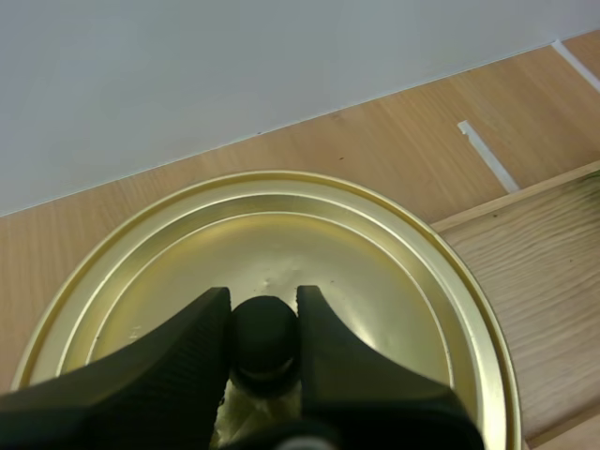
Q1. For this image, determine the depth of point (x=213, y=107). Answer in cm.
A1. 29.6 centimetres

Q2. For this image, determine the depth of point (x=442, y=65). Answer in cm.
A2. 36.7 centimetres

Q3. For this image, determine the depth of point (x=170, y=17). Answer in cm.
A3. 22.0 centimetres

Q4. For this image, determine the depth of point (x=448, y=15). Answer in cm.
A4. 31.2 centimetres

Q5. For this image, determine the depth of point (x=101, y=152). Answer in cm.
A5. 28.8 centimetres

